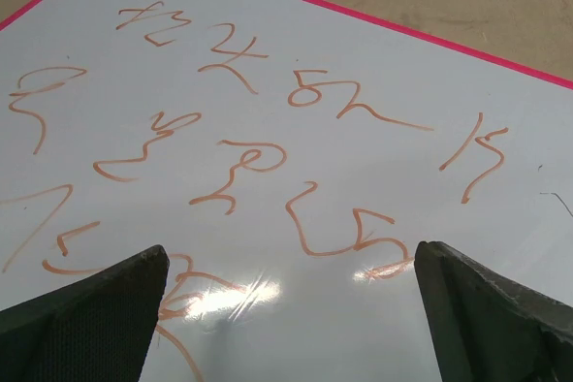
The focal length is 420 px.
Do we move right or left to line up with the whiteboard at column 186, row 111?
Easy: left.
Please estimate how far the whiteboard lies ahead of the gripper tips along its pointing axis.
0.115 meters more.
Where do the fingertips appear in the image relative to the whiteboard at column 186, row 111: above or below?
In the image, the fingertips are below the whiteboard at column 186, row 111.
